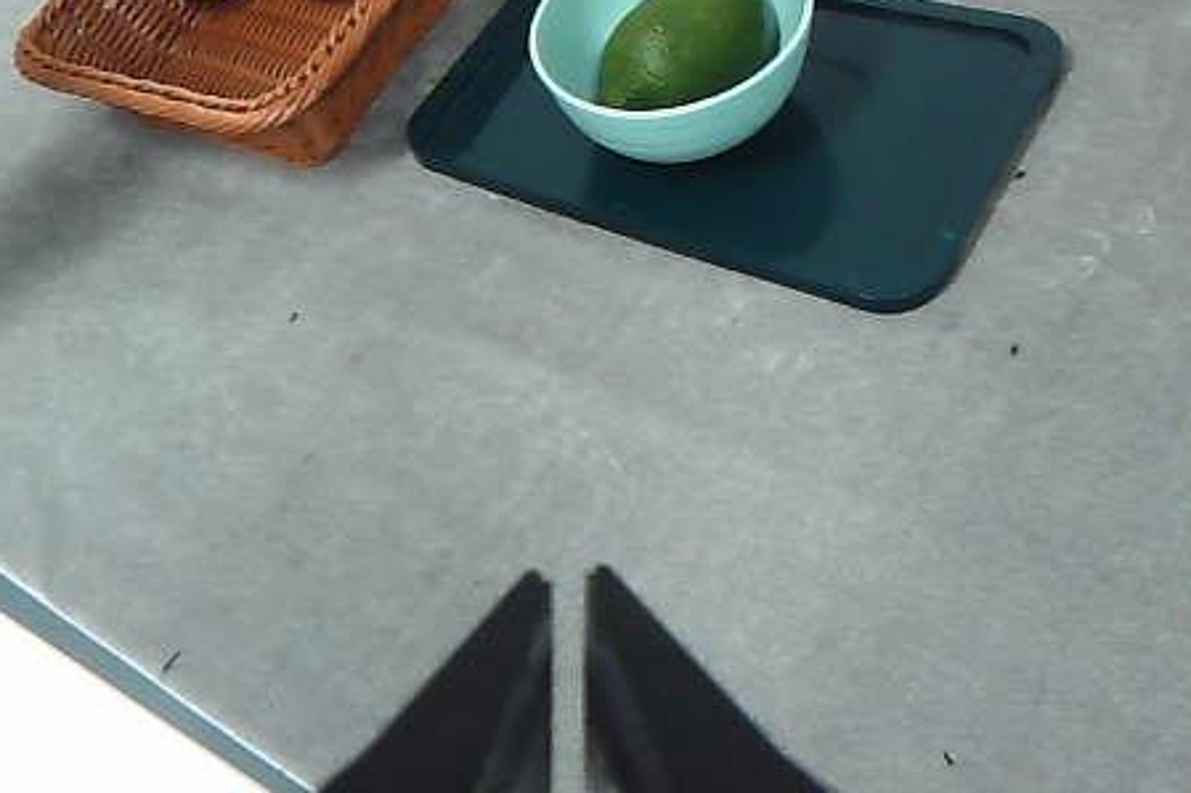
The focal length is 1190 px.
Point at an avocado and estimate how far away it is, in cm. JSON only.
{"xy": [683, 41], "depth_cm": 49.0}
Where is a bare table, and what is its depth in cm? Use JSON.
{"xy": [1176, 489], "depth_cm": 39.0}
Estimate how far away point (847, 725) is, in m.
0.37
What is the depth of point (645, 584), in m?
0.41
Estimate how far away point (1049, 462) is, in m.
0.41
